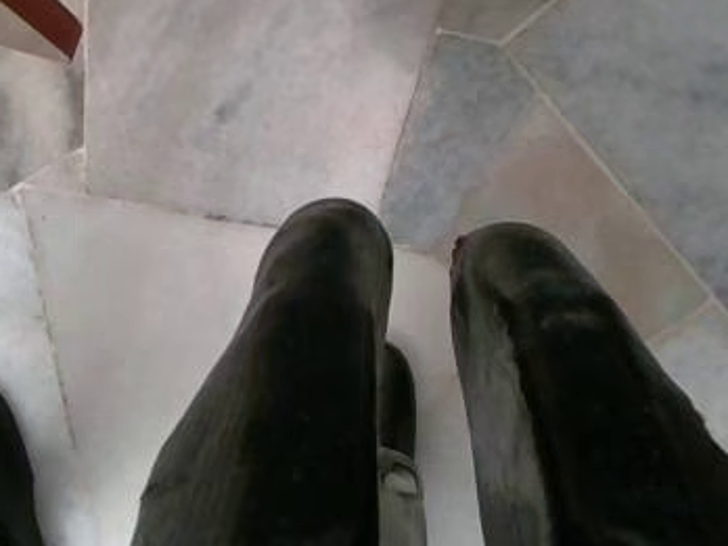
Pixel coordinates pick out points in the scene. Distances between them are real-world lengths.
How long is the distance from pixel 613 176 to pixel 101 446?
453 millimetres

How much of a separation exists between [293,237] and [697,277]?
60.4 cm

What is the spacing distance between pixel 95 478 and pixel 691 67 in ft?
1.862

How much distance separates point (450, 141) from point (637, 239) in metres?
0.163

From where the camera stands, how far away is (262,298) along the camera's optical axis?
0.091m

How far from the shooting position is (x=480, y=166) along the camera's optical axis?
0.655m

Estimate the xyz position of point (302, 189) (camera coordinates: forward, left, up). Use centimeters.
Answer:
(65.9, 4.9, 6.6)

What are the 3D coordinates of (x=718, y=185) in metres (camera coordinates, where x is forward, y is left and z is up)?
(0.650, -0.276, 0.068)

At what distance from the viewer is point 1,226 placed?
0.666m

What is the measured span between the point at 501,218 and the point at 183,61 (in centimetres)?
28.1

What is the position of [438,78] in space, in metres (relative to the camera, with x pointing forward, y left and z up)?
(0.654, -0.058, 0.154)

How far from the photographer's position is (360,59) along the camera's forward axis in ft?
2.152

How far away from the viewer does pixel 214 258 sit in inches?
26.06

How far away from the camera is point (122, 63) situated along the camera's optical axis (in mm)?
661

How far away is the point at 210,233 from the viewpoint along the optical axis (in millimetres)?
662

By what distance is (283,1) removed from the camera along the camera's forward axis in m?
0.657

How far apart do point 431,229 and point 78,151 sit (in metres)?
0.288

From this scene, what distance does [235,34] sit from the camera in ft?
2.160
